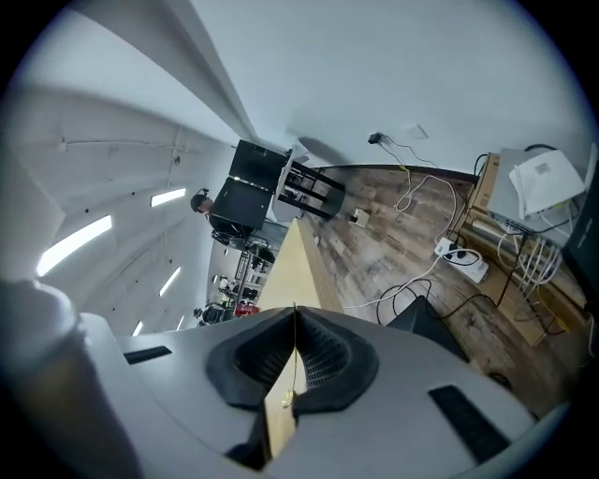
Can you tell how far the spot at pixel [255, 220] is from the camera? 1.15 meters
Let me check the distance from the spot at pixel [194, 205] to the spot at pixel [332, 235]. 1.51 meters
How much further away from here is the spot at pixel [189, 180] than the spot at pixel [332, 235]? 1.87 meters
